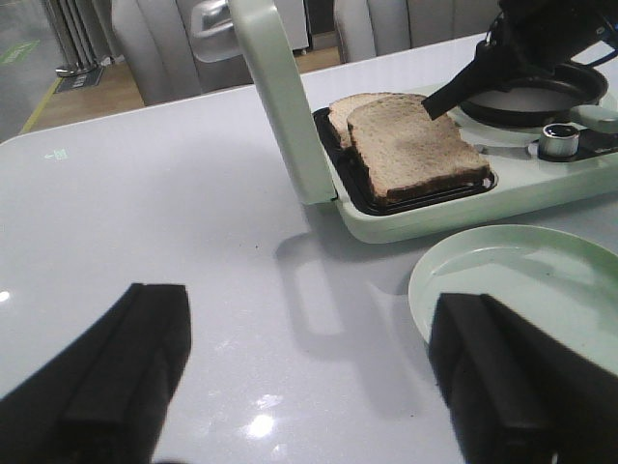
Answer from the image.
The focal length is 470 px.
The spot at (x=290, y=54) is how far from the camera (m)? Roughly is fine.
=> I'd say 0.32 m.
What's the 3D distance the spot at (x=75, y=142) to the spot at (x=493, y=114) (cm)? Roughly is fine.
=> Approximately 64 cm.
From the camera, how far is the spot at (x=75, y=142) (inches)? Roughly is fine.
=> About 31 in from the camera.
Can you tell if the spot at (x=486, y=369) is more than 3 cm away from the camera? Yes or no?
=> Yes
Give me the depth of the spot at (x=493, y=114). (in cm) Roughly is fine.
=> 52 cm from the camera.
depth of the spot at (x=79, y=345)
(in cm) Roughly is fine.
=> Estimated at 8 cm.
